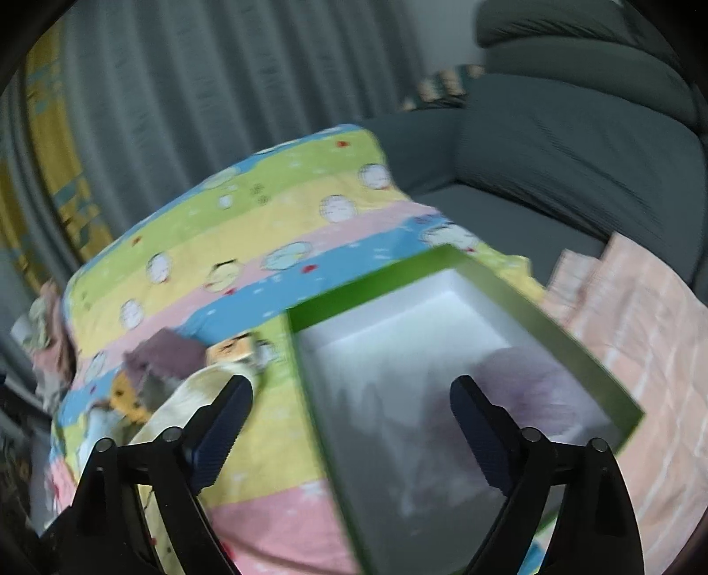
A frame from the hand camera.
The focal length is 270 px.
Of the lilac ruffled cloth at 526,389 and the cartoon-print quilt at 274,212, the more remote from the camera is the cartoon-print quilt.
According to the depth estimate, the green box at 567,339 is 0.161 m from the camera.
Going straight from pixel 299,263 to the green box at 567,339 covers 0.429 m.
